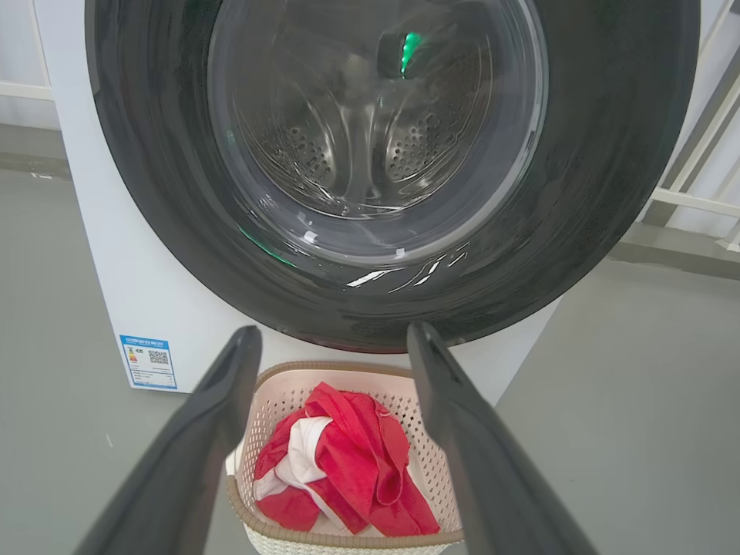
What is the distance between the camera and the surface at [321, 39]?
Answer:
roughly 363mm
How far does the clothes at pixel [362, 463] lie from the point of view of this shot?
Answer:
roughly 464mm
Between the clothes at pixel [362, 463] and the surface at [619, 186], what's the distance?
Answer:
roughly 427mm
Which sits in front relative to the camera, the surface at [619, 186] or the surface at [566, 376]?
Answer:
the surface at [619, 186]
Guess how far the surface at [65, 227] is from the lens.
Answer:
roughly 818mm
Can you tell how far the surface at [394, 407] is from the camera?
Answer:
roughly 579mm
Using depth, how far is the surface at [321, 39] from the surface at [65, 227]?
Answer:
roughly 815mm
